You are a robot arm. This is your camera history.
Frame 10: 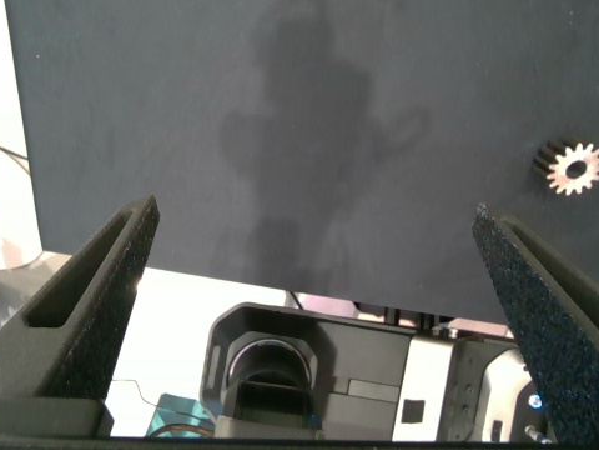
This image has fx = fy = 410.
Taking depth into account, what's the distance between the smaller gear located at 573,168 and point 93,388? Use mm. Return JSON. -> {"result_mm": 370}
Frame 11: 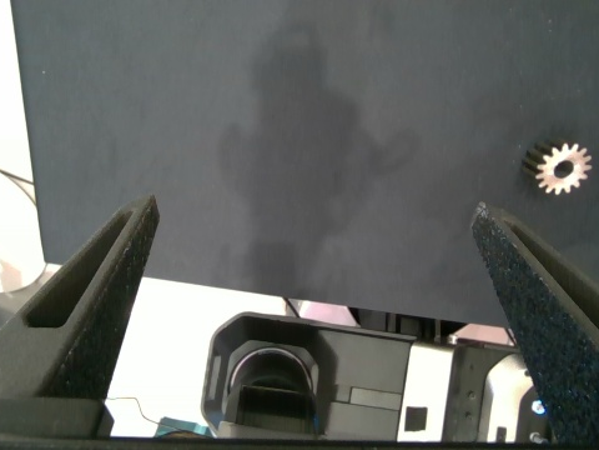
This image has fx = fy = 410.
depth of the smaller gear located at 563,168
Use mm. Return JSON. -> {"result_mm": 340}
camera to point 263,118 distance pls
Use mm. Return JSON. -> {"result_mm": 341}
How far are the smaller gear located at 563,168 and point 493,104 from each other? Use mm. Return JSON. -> {"result_mm": 78}
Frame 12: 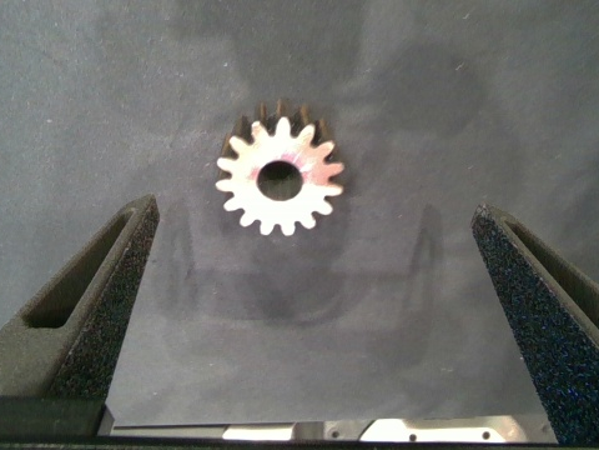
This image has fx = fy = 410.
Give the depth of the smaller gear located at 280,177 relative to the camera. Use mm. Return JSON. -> {"result_mm": 141}
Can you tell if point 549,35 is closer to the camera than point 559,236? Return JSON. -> {"result": true}
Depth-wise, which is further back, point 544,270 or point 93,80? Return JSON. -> {"result": "point 93,80"}
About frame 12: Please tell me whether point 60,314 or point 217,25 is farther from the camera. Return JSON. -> {"result": "point 217,25"}
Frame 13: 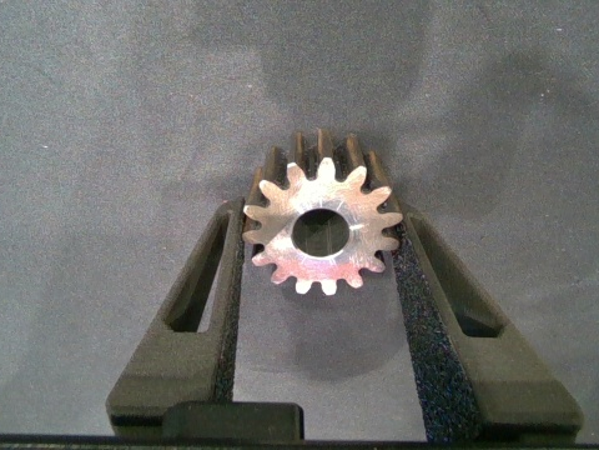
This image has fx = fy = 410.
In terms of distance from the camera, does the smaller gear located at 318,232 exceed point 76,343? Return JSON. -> {"result": false}
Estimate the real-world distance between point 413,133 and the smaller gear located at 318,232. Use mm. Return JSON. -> {"result_mm": 40}
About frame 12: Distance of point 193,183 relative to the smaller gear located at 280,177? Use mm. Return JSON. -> {"result_mm": 39}
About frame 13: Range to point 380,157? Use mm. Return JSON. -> {"result_mm": 122}
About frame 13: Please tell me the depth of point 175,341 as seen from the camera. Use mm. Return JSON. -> {"result_mm": 74}
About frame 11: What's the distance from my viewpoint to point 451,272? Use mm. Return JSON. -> {"result_mm": 397}
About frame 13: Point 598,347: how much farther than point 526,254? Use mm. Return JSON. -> {"result_mm": 22}
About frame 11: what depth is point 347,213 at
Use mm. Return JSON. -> {"result_mm": 374}
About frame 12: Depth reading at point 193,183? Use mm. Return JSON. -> {"result_mm": 158}
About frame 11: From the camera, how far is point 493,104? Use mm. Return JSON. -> {"result_mm": 336}
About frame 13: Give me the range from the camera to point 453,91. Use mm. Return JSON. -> {"result_mm": 113}
